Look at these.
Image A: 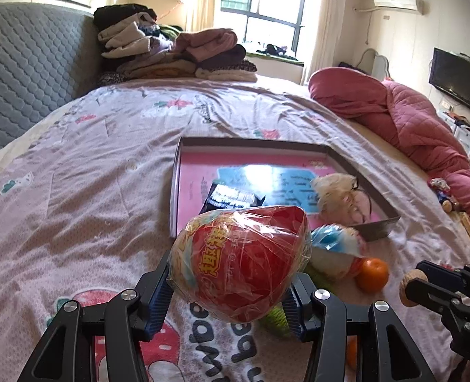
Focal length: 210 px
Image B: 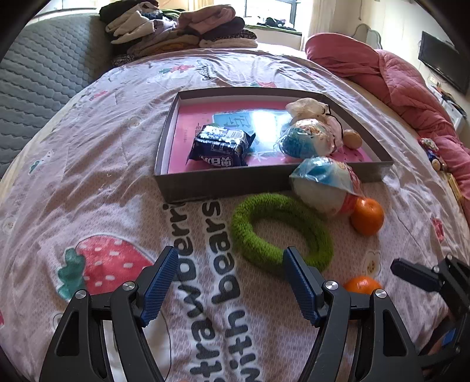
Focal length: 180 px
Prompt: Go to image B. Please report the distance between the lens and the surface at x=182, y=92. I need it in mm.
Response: 279

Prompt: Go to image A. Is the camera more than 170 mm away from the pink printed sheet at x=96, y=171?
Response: Yep.

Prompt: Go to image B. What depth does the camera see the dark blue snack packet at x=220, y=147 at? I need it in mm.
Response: 170

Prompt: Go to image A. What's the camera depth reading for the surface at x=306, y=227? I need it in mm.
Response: 89

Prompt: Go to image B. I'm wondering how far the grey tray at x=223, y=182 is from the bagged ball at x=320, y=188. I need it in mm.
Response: 82

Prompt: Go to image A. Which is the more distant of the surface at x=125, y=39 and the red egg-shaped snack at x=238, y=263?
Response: surface at x=125, y=39

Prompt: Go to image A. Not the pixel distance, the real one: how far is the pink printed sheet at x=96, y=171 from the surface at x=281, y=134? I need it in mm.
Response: 410

